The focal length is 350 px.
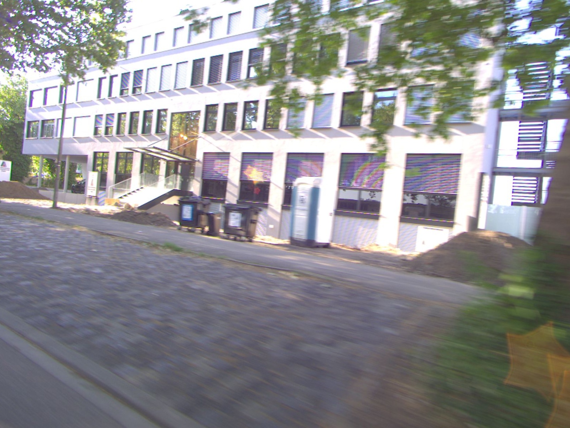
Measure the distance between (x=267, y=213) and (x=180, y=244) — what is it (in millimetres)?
12199

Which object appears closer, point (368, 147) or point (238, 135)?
point (368, 147)

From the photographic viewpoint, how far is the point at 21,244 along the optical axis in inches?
334

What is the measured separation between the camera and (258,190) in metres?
22.6

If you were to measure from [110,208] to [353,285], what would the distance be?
62.1 ft

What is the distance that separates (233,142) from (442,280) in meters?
18.5

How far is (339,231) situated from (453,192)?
6.12 meters

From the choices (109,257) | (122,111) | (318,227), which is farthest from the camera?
(122,111)

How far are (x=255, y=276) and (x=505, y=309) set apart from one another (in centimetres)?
467

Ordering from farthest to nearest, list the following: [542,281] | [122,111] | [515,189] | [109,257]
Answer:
1. [122,111]
2. [515,189]
3. [109,257]
4. [542,281]

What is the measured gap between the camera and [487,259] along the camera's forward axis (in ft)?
26.8

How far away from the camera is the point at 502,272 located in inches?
309

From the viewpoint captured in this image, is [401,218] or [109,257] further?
[401,218]

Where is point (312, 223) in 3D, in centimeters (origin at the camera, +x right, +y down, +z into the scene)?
(90, 31, 1151)

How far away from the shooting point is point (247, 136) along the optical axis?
75.8 feet

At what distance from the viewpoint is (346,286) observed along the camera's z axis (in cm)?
647

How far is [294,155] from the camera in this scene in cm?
2115

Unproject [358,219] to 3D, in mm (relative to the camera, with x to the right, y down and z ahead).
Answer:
(3917, 260, 18491)

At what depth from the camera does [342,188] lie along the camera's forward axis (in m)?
19.2

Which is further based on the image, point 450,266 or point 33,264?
point 450,266

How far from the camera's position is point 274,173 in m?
21.7

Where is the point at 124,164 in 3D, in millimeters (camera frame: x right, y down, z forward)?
(-14390, -4224, 32695)

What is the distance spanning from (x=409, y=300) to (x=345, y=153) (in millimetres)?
14069
